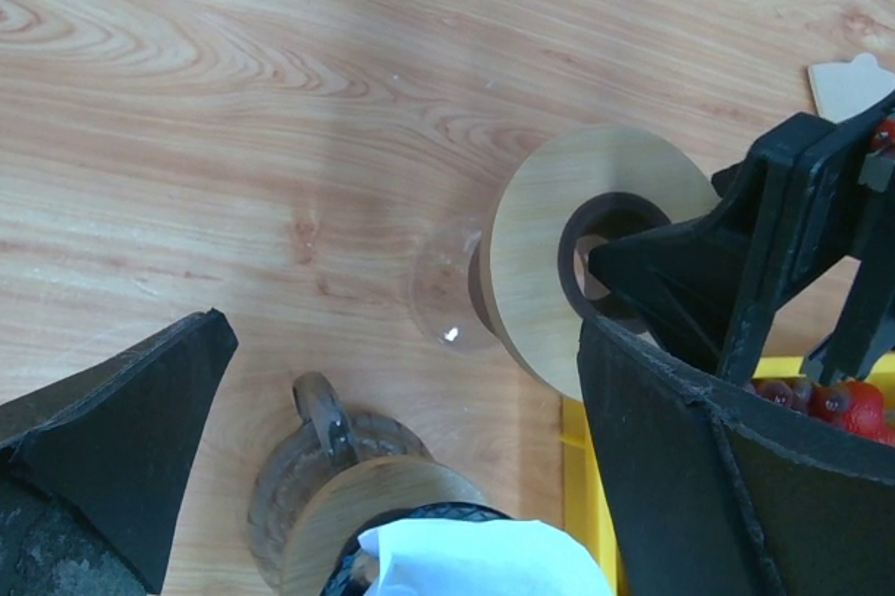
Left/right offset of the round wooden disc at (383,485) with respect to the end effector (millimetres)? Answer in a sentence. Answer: To line the gripper up with the round wooden disc at (383,485), it needs to move 6 mm to the left.
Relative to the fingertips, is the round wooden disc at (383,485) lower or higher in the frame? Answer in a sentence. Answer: In the frame, the round wooden disc at (383,485) appears lower than the fingertips.
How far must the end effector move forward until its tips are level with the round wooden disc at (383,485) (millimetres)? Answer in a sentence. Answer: The forward distance from the fingertips along the approach axis to the round wooden disc at (383,485) is 11 mm.
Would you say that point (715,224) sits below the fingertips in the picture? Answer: No.
